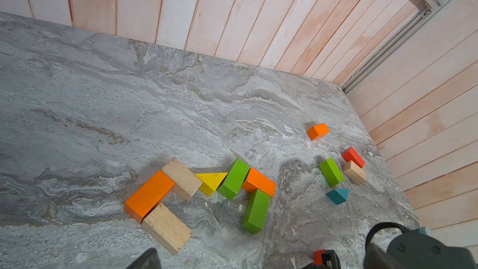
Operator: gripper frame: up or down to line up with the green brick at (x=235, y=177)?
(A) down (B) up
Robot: A
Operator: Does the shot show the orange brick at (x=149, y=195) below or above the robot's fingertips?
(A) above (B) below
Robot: A
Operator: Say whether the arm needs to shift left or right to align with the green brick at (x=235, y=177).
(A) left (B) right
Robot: A
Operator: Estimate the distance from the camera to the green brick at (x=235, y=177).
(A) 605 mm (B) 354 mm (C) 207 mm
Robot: B
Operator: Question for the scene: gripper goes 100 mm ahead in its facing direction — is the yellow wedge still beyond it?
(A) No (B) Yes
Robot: B
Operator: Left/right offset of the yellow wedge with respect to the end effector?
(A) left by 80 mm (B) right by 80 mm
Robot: A
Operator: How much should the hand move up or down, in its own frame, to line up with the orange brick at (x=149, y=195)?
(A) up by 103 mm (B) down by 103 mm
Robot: B
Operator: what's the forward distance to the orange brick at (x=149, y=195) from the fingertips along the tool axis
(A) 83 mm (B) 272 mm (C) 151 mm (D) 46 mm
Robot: C
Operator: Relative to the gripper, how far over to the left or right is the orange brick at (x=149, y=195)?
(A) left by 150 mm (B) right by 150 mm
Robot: A
